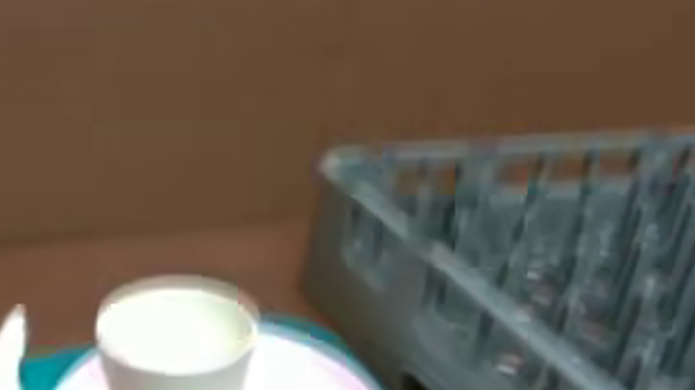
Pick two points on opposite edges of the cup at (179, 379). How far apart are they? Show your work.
True size ≈ 6.3 cm
Edges: (107, 379), (243, 379)
Size in pixels = 243 - 107 = 136 px
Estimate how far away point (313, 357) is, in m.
0.464
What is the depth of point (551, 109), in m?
0.761
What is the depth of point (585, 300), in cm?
55.9
